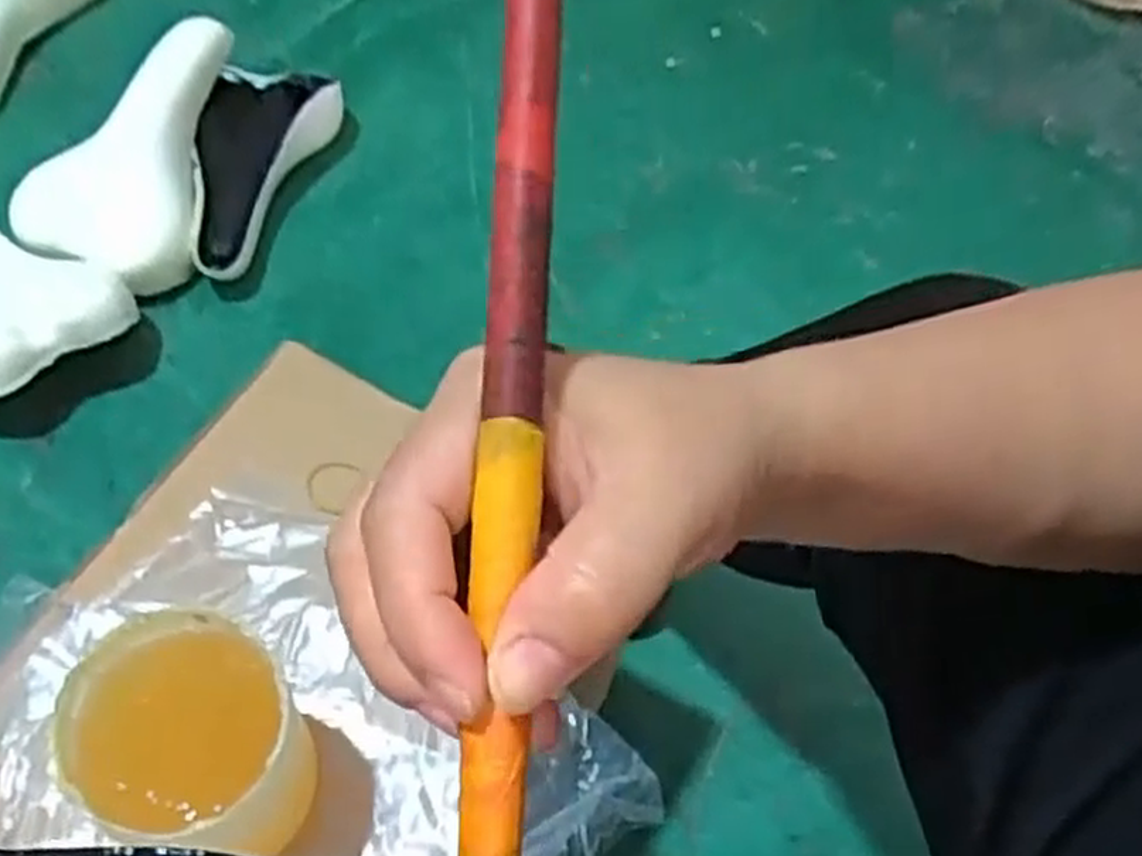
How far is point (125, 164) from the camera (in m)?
0.920
